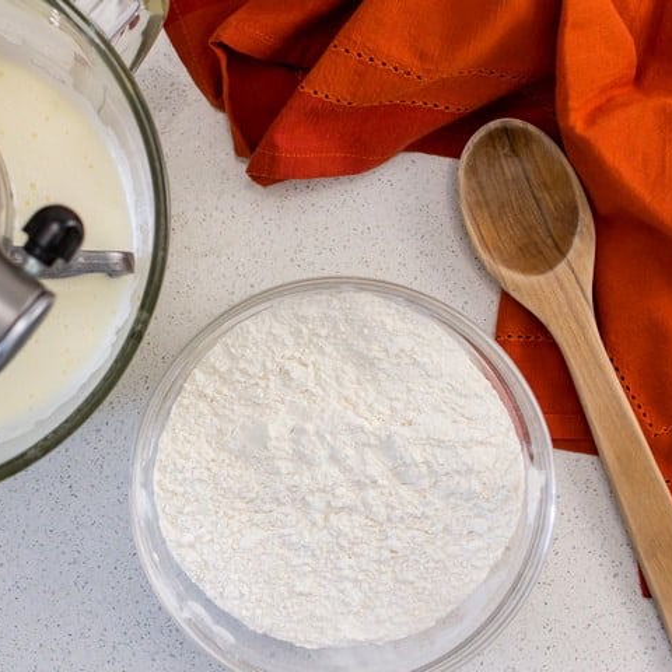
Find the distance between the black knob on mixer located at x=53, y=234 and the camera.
approximately 52.8 cm

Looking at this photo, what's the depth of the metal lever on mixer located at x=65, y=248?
approximately 53.1 cm

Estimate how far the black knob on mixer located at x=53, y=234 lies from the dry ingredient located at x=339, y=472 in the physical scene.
approximately 21.2 cm

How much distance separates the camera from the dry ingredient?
approximately 66.4 cm

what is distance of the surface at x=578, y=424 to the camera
approximately 72.2 cm

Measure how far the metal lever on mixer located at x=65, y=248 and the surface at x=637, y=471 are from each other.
approximately 34.5 cm

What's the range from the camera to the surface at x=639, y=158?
approximately 70.3 cm

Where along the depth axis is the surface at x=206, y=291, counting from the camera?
approximately 72.8 cm

